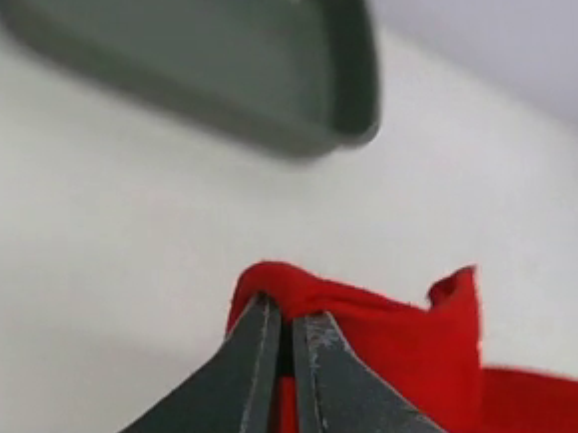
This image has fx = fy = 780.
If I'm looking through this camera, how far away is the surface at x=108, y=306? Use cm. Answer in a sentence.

The camera is separated from the surface at x=108, y=306 by 52.7 centimeters.

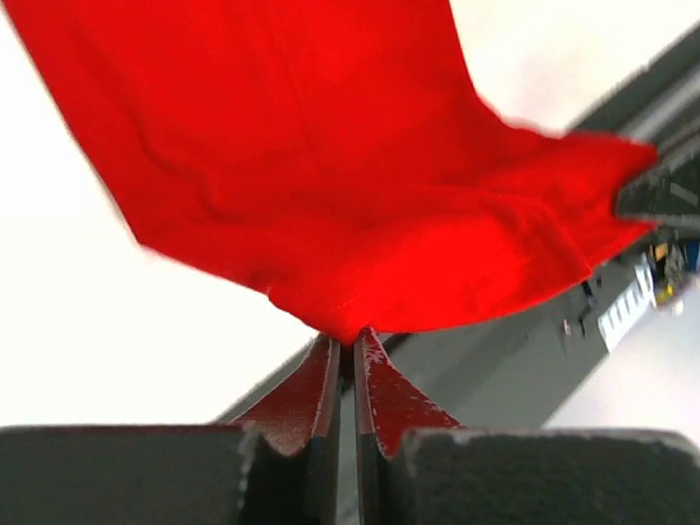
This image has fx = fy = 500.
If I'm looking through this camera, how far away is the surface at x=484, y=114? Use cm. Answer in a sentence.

The camera is separated from the surface at x=484, y=114 by 27.6 centimeters.

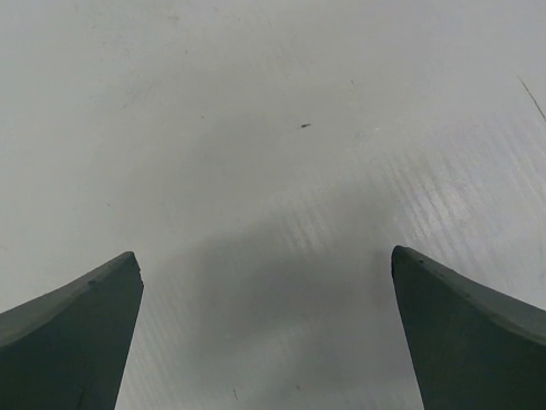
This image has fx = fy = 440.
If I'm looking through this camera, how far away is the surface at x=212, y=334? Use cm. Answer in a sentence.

The camera is separated from the surface at x=212, y=334 by 19.8 centimeters.

